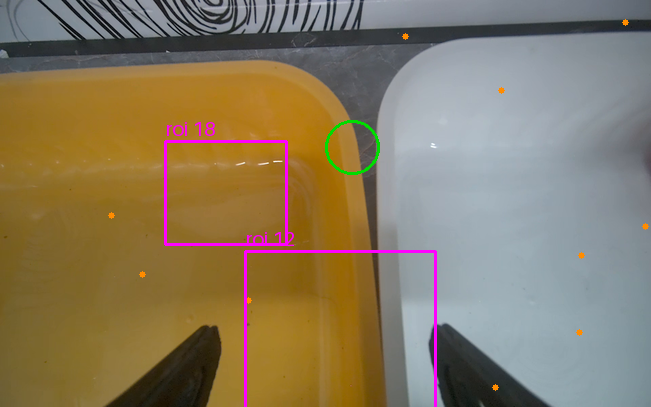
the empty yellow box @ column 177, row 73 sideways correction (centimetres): 7 to the left
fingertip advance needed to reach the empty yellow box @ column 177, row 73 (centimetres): 7
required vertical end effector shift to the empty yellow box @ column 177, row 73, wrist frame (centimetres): 9 up
